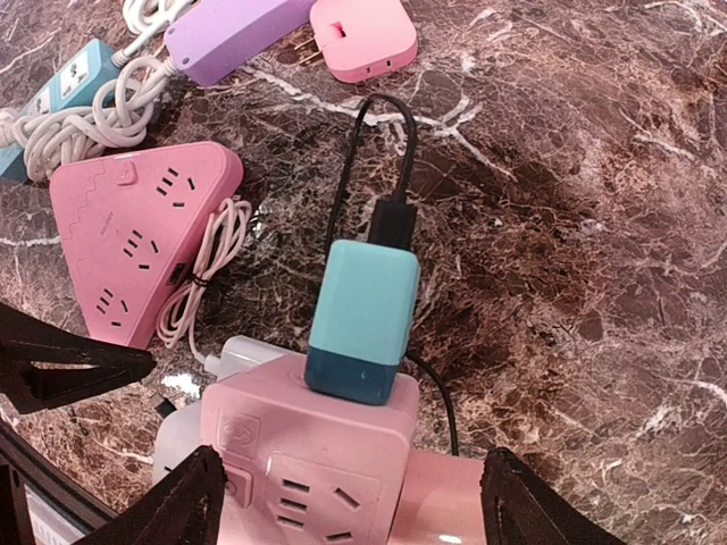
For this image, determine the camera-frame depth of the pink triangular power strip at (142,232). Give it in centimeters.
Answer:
20.2
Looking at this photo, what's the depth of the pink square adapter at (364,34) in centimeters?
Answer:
20.1
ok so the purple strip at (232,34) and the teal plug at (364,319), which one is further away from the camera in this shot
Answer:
purple strip
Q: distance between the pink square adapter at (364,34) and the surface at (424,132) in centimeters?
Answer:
7.0
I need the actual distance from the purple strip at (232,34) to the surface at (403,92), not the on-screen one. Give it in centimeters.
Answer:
11.3
